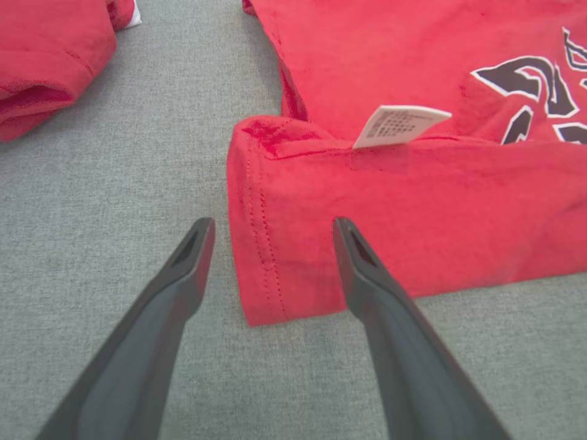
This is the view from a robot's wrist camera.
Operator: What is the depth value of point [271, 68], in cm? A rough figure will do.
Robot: 20 cm.
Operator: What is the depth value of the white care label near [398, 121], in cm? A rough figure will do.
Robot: 12 cm.
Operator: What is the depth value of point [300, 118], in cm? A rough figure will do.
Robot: 17 cm.
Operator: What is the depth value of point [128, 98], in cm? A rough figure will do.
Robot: 18 cm.
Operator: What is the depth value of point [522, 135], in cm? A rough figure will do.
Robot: 18 cm.
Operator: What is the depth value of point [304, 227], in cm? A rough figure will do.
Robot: 13 cm.
